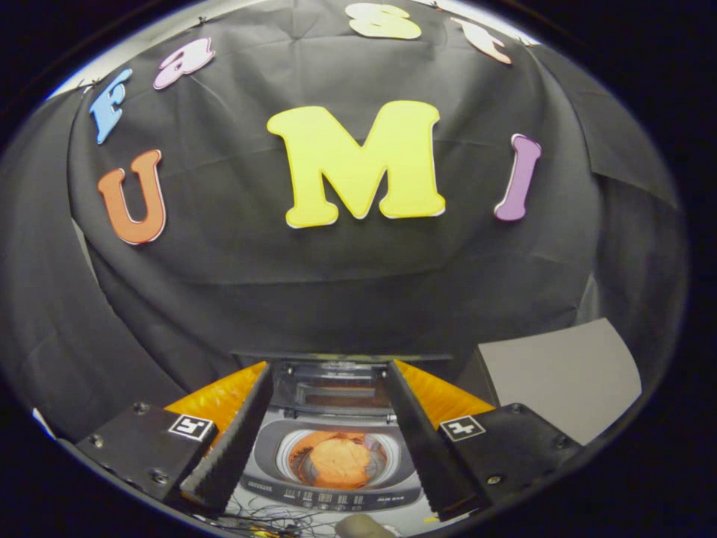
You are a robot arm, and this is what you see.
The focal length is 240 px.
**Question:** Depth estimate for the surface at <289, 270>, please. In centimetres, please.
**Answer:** 59.2

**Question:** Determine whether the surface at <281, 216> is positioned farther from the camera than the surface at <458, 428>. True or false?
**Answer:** True

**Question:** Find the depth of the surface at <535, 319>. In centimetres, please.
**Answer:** 72.5

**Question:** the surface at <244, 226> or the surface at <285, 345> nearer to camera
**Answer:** surface at <244, 226>

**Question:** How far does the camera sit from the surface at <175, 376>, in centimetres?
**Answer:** 74.6

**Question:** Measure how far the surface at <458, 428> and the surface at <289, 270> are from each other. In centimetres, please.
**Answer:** 57.2

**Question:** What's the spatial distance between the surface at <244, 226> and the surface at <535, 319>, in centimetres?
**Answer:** 104.5

